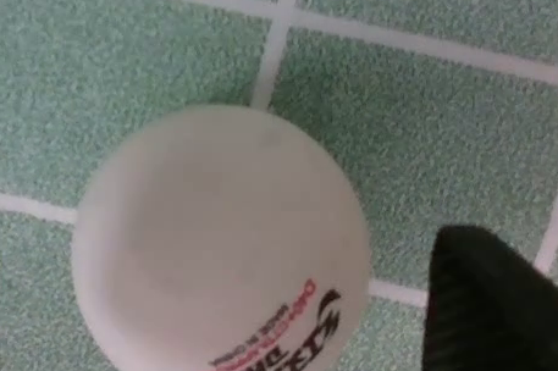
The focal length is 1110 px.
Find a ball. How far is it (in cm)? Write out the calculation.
Pixel: (222, 248)
Endpoints: (72, 259), (370, 259)
Apparent size = 370 − 72 = 298 px
Actual size ≈ 3.9 cm
Depth = focal length × actual size ÷ apparent size = 1110 × 3.9 ÷ 298 = 14.5 cm
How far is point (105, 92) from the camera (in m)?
0.167
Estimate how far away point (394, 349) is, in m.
0.176
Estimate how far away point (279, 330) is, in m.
0.134
